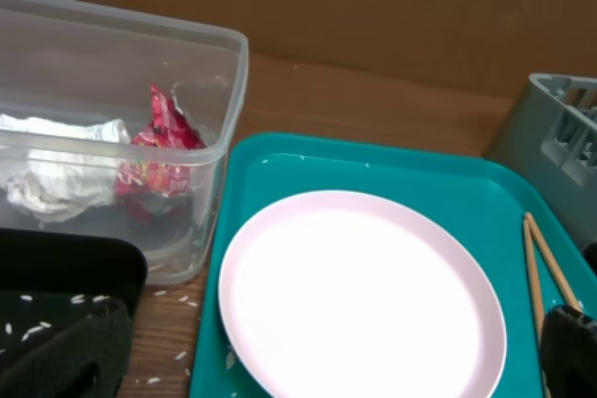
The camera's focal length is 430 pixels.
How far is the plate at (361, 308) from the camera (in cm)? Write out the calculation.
True span ≈ 18.4 cm
Opposite edges: (219, 298), (497, 298)
Apparent span = 497 - 219 = 278 px
Depth = focal length × true span / apparent span = 430 × 18.4 / 278 = 28.5 cm
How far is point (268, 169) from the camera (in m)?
0.388
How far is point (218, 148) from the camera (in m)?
0.226
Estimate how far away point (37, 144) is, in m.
0.204
